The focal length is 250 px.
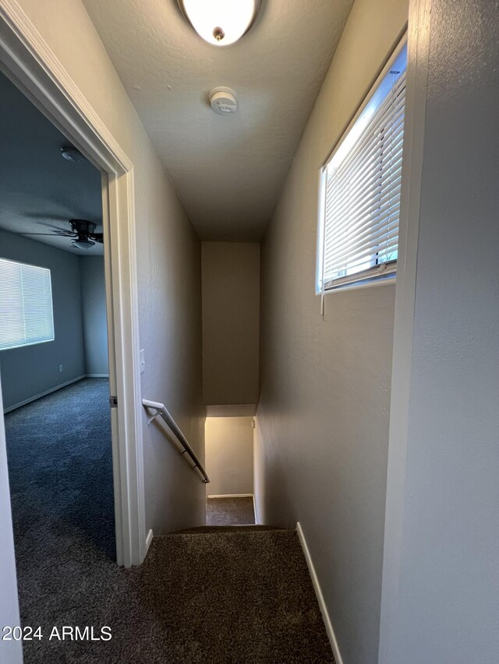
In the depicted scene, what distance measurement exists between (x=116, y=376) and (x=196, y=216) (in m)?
2.10

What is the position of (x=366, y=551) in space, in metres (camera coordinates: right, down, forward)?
(0.34, 0.65, 0.74)

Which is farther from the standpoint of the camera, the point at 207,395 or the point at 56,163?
the point at 207,395

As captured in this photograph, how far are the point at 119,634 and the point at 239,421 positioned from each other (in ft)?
14.9

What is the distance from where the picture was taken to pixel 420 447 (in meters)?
0.48

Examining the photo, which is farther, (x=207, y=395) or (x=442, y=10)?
(x=207, y=395)

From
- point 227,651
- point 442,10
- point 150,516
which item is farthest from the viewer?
point 150,516

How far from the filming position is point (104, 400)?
4.11m

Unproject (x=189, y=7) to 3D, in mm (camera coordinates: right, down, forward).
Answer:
(-186, -1011, 783)

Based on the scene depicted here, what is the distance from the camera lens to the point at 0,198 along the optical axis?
2.51 metres

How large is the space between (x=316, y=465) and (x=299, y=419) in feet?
1.11

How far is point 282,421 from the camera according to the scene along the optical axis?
82.7 inches

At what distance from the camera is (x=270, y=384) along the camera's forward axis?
2863mm

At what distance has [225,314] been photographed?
3943 millimetres

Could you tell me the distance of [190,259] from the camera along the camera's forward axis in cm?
290

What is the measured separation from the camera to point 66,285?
4.90m

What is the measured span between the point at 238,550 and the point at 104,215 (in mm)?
1941

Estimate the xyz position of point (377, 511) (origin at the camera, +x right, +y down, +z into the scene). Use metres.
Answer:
(0.35, 0.48, 0.68)

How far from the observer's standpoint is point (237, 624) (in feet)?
3.56

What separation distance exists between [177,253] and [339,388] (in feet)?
6.16

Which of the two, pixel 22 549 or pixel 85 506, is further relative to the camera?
pixel 85 506

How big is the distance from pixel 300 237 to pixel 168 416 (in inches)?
57.1

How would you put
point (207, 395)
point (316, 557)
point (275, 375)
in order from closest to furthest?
point (316, 557) → point (275, 375) → point (207, 395)
